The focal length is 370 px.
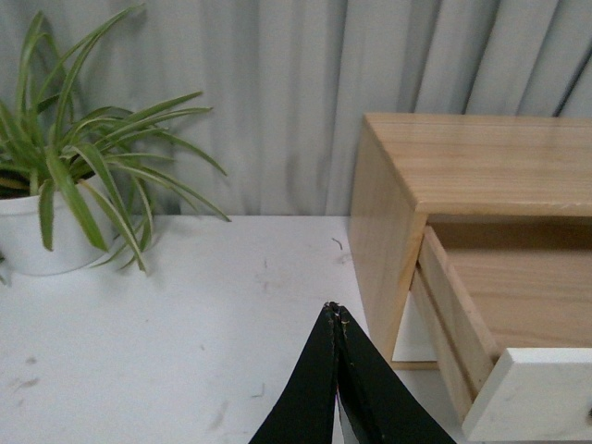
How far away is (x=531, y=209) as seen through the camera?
29.3cm

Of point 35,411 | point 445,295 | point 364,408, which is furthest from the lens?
point 35,411

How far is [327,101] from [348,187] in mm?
151

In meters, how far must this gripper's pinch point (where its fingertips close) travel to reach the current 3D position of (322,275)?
0.44

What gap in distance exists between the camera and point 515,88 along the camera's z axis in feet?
1.70

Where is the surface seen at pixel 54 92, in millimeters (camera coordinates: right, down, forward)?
(-335, -187, 506)

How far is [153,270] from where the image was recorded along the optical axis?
529 mm

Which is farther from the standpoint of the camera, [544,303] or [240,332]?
[240,332]

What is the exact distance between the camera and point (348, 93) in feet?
1.74

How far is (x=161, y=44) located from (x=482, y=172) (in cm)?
44.0

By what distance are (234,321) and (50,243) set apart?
217mm

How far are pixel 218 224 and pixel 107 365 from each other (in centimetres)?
29.6

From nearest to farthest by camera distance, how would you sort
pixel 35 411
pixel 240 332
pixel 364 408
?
1. pixel 364 408
2. pixel 35 411
3. pixel 240 332

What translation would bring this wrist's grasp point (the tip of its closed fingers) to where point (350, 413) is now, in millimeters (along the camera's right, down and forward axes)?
(2, 17, -25)

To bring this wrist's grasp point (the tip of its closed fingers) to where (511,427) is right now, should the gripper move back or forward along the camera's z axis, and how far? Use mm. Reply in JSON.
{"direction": "forward", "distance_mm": 110}

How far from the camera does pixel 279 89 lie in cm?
53.3

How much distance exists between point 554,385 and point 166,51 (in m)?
0.55

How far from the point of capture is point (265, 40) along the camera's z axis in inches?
19.43

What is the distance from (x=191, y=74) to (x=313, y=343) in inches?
20.68

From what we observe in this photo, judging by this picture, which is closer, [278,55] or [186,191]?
[278,55]

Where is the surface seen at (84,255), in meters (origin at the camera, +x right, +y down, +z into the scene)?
(-0.296, 0.040, 0.513)

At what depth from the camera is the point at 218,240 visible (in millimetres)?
600

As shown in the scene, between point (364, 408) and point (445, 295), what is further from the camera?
point (445, 295)

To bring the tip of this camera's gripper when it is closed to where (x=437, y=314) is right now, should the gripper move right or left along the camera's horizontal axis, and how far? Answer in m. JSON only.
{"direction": "right", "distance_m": 0.097}

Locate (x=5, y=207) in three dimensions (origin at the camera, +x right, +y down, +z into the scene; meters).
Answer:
(-0.338, -0.023, 0.425)

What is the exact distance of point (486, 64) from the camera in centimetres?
50.8

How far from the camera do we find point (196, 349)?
41.9 cm
